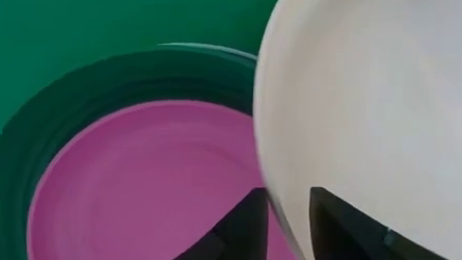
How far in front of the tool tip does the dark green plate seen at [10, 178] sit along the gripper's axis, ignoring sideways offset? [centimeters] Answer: 8.9 cm.
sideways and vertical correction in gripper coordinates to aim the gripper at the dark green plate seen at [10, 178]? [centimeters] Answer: Left: 16.1 cm and down: 3.7 cm.
